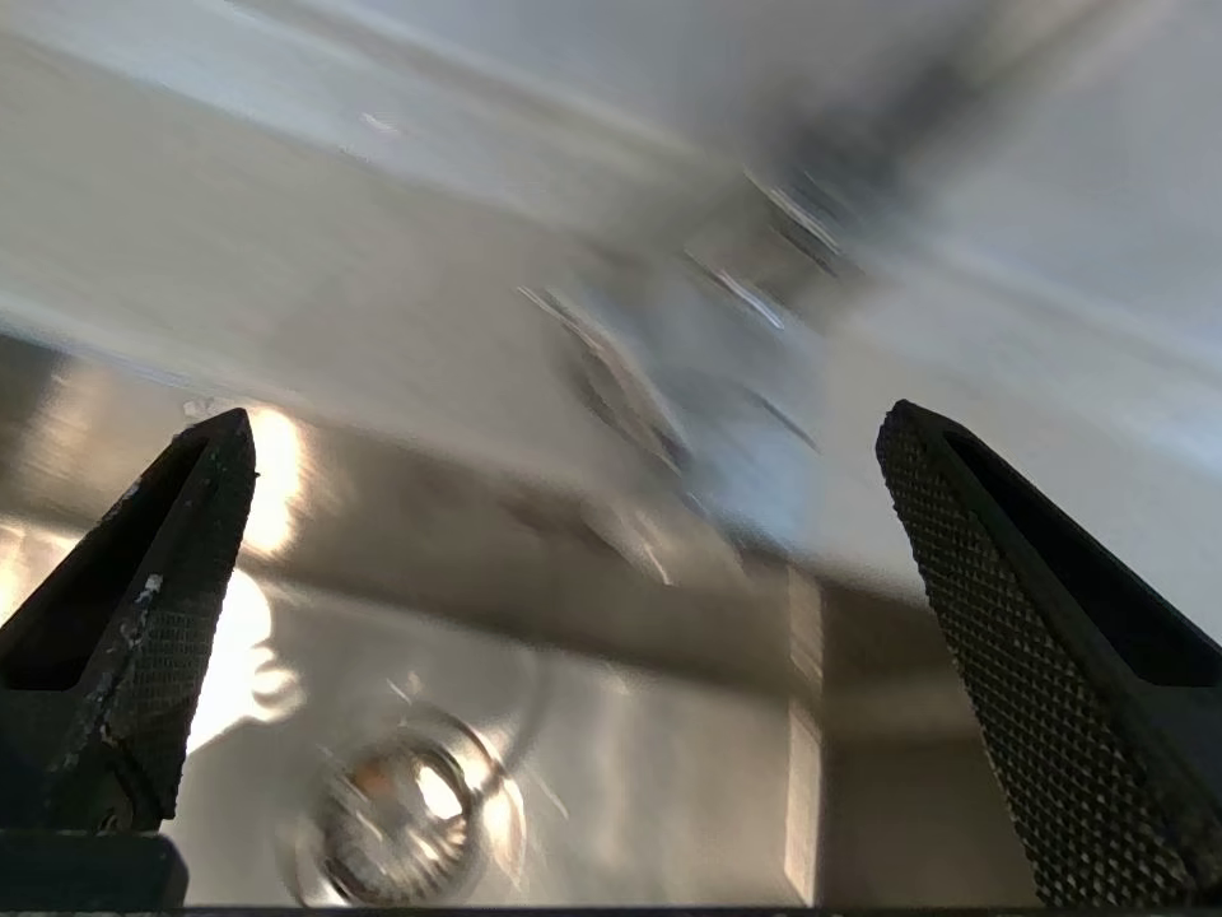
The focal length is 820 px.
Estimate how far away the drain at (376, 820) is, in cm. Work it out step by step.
True span: about 8.3 cm
Edge pixels: (315, 820), (475, 820)
Apparent span = 475 - 315 = 160 px
Distance = focal length * true span / apparent span = 820 * 8.3 / 160 = 42.5 cm
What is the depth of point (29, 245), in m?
0.24
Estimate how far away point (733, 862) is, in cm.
46.1
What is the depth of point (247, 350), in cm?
25.2
